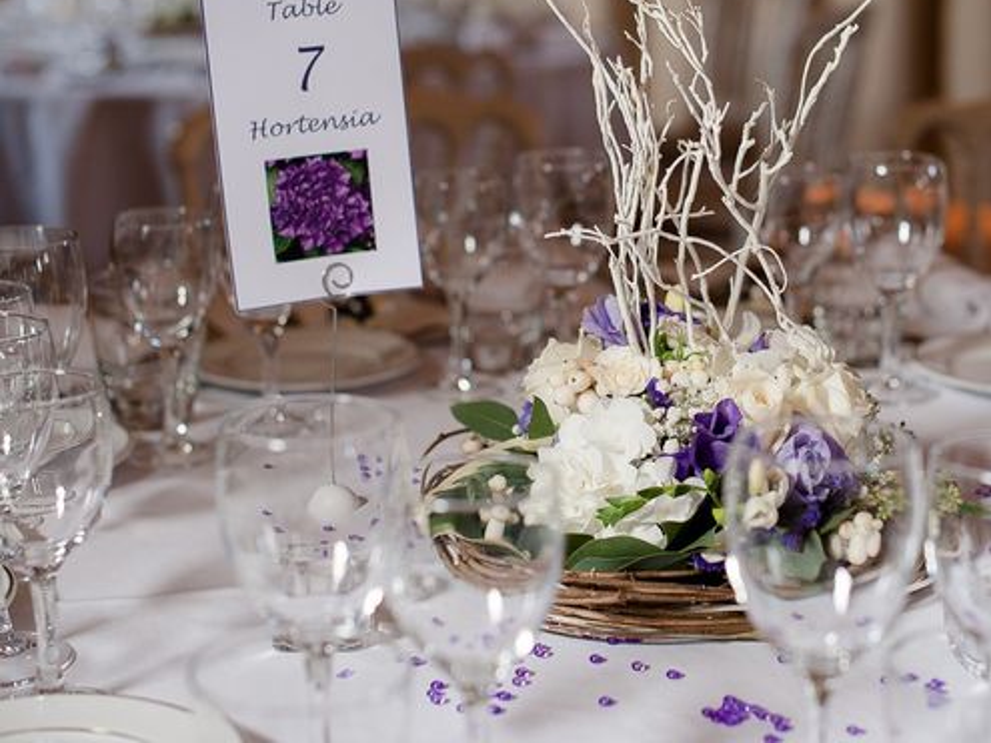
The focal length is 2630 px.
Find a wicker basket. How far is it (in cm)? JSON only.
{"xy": [647, 607], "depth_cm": 145.1}
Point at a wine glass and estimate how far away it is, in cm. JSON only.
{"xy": [897, 245], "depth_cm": 186.9}
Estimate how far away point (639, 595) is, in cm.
144.3
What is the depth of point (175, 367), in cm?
178.6
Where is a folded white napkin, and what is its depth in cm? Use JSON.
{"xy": [955, 305], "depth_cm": 207.1}
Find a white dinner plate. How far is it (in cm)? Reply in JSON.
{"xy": [313, 359], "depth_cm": 195.6}
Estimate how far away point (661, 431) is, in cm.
146.8
